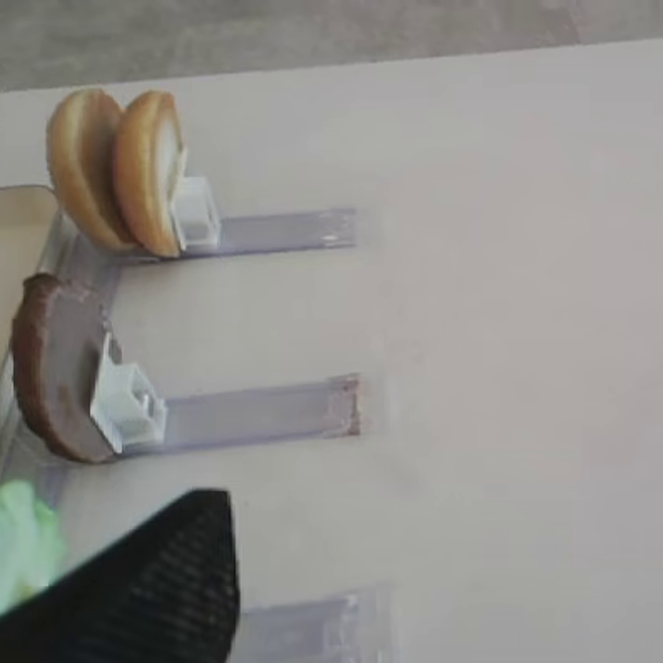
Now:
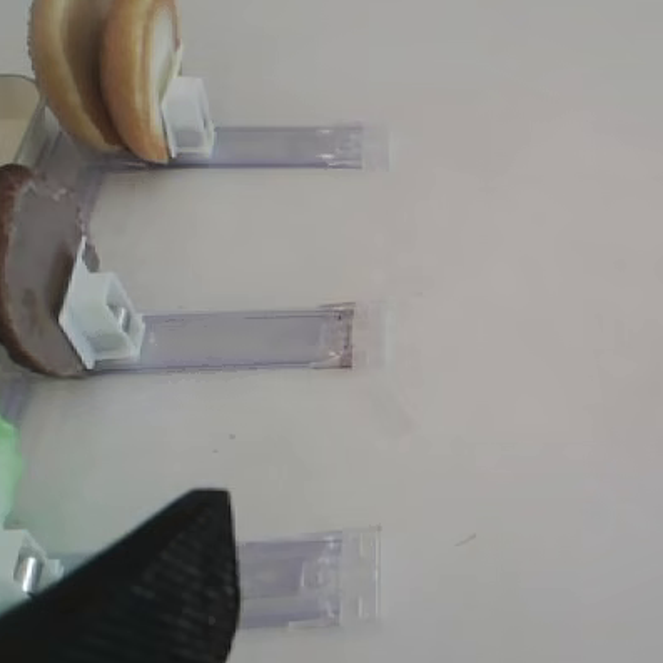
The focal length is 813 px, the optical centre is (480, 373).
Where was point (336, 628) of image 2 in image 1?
out of view
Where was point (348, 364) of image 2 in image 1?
[356, 431]
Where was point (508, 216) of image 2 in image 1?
[496, 281]
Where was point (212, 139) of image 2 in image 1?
[218, 230]
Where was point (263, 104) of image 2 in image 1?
[263, 194]
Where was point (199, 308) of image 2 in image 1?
[215, 388]
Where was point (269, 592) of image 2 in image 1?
[296, 652]
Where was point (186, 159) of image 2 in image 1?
[195, 250]
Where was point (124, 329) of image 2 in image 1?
[148, 414]
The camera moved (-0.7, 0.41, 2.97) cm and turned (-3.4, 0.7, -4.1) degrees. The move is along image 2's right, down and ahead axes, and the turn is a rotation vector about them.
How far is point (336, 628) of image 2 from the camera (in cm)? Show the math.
In image 1: out of view, so can't triangulate
Depth by eye ≈ 31.5 cm
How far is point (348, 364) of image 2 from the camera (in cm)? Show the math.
In image 1: (356, 431)
Lens distortion: small
Without the rotation = (356, 431) rotated by (3.4, -0.7, 4.1) degrees = (344, 373)
Parallax in y = 373 − 364 = 9 px, too small to triangulate
Depth by eye ≈ 39.3 cm
